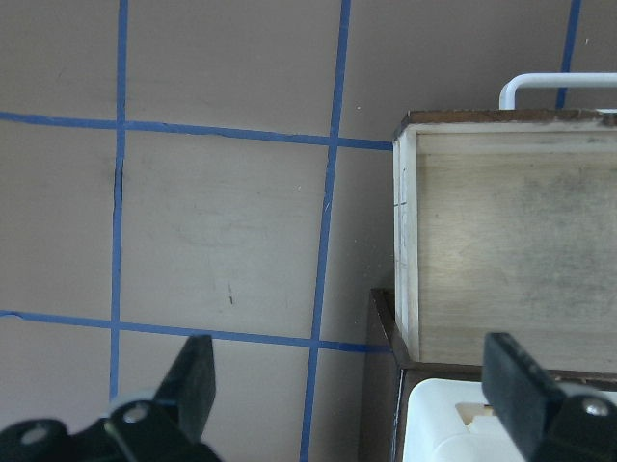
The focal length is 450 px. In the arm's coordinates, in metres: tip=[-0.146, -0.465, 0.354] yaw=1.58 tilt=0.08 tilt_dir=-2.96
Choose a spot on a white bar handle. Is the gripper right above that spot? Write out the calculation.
White bar handle: at (549, 79)
Spot straight below the gripper: (338, 224)
Offset right in the picture ≈ 0.165 m
Offset up in the picture ≈ 0.128 m
Picture right, in the arm's axes = (cos(yaw), sin(yaw)) = (cos(1.58), sin(1.58)) = (-0.009, 1.000)
Picture up, in the arm's axes = (-sin(yaw), cos(yaw)) = (-1.000, -0.009)
Move = offset right × picture right + offset up × picture up = 0.165 × (-0.009, 1.000) + 0.128 × (-1.000, -0.009) = (-0.129, 0.164) m
Goal = tip + move = (-0.146, -0.465) + (-0.129, 0.164) = (-0.275, -0.301) m
Distance to move = √((-0.129)² + 0.164²) = 0.209 m
Lined up (within 0.02 m)? 0.209 ≥ 0.02, so no
